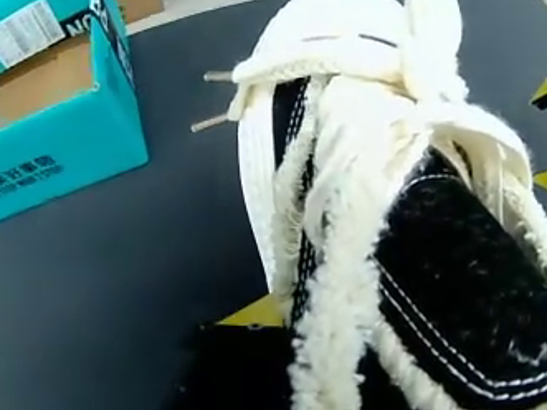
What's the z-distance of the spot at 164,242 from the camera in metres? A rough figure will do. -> 0.35
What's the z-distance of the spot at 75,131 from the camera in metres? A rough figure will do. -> 0.27
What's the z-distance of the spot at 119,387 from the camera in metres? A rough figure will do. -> 0.30
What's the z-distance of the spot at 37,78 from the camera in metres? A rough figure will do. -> 0.40
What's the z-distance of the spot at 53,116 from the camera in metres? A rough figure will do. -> 0.24
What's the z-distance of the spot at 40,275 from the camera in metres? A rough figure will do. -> 0.33
